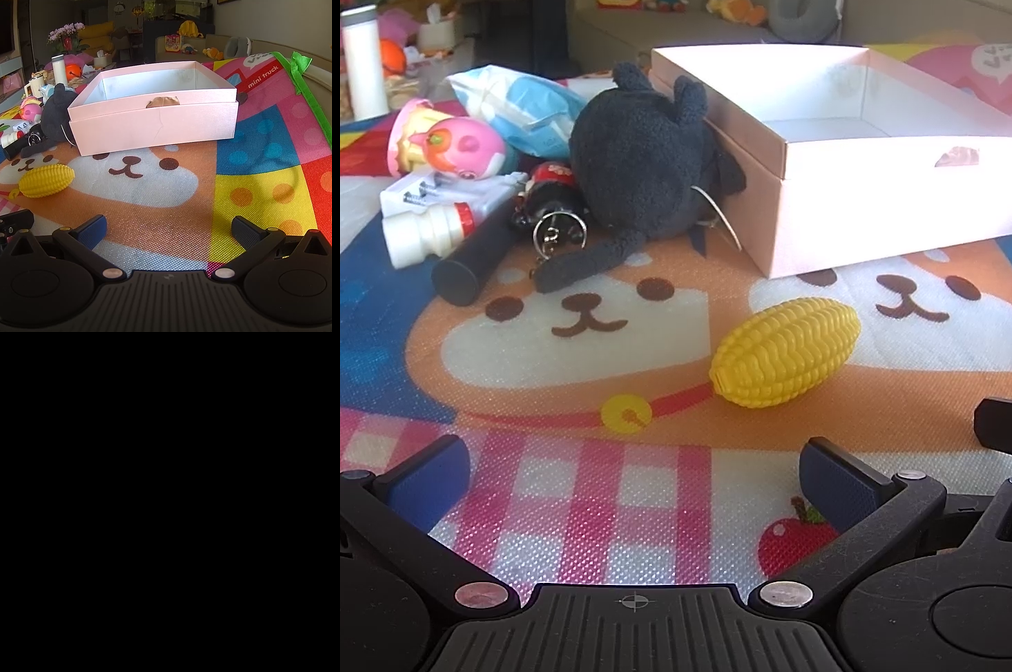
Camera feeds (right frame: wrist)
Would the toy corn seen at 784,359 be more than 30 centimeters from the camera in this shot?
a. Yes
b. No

b

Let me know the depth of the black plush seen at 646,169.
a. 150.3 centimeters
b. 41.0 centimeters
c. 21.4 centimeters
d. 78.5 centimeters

c

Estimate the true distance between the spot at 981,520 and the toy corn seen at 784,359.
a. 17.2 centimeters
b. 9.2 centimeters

b

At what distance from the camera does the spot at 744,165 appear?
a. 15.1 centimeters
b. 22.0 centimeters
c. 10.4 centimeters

b

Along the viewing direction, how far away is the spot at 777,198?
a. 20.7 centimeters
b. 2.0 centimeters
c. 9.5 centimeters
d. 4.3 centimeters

a

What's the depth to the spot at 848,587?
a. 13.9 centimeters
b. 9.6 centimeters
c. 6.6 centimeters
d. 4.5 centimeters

c

